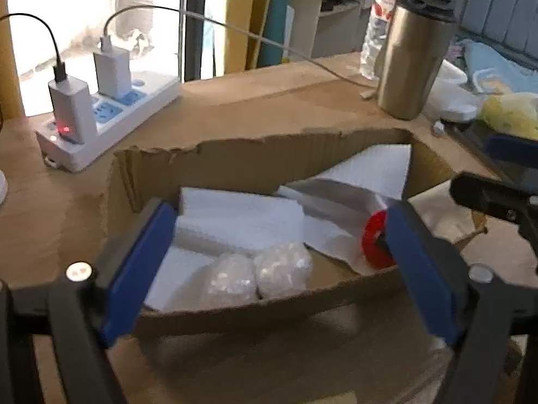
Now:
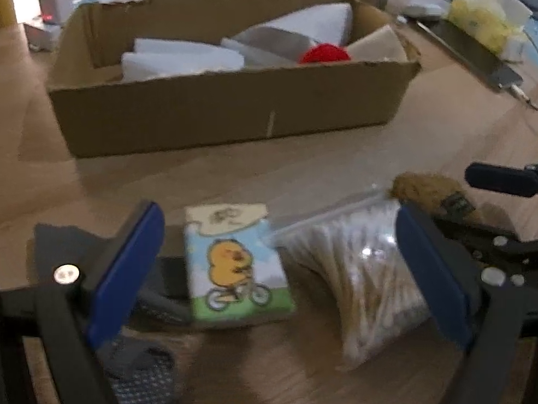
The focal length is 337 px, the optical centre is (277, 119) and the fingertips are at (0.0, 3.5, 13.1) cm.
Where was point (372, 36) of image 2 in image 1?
[436, 189]
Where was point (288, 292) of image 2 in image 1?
out of view
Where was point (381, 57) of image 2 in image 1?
[452, 226]
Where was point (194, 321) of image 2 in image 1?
out of view
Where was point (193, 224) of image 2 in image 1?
out of view
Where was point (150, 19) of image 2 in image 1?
[197, 167]
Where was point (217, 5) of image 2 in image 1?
[271, 153]
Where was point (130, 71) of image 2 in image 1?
[184, 237]
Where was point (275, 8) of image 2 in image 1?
[334, 152]
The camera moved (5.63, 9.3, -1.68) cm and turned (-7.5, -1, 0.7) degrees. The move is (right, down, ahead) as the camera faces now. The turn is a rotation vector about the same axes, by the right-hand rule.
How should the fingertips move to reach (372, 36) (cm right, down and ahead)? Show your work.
In image 1: (436, 189)
Lens distortion: too large to triangulate
Depth by eye ~ 26.8 cm
Right of the camera ~ 8.0 cm
Down from the camera ~ -6.9 cm
From the fingertips = (right, down, depth) - fingertips = (8.0, -6.9, 26.8) - (0.0, 3.5, 13.1) = (8.0, -10.4, 13.7) cm
Would closing now pinch that exact spot? no
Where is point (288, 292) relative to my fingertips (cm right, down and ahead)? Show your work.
In image 1: out of view, so can't triangulate
Depth by eye ~ 14.1 cm
Right of the camera ~ 0.5 cm
Down from the camera ~ 8.0 cm
From the fingertips = (right, down, depth) - fingertips = (0.5, 8.0, 14.1) - (0.0, 3.5, 13.1) = (0.5, 4.5, 1.0) cm
Would closing now pinch that exact spot? no
